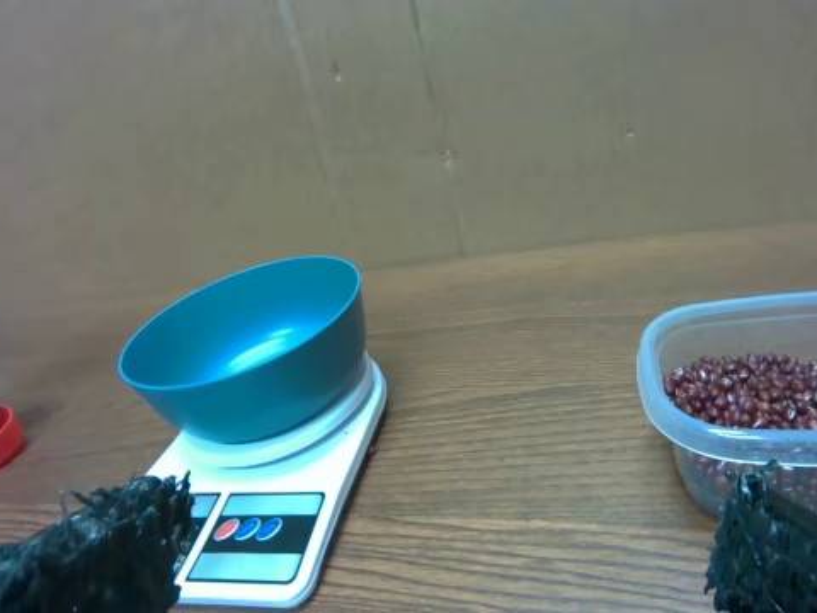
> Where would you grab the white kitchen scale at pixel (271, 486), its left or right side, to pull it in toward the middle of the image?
right
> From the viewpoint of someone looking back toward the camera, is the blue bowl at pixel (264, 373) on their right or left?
right
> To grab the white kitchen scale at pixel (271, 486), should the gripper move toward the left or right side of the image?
left
